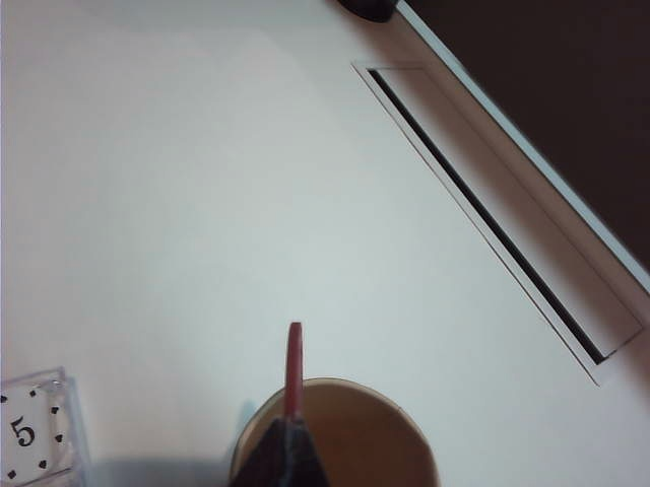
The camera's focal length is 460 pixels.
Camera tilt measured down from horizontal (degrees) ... 48
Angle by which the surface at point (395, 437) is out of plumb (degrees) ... 15
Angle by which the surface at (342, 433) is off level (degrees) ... 75
